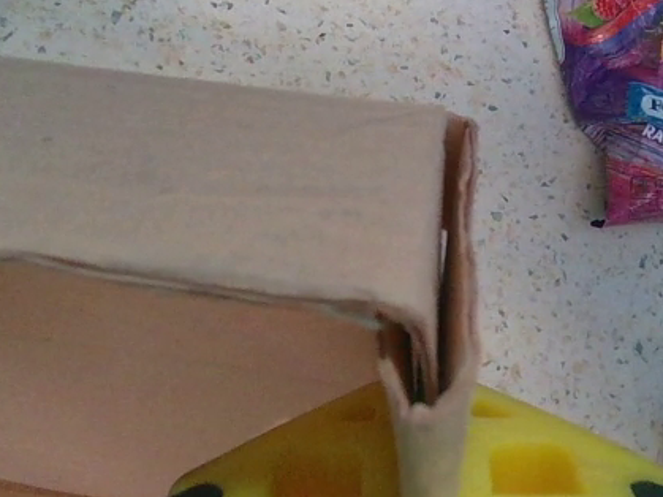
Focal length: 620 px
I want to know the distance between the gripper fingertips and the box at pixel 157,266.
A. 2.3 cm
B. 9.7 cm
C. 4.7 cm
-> C
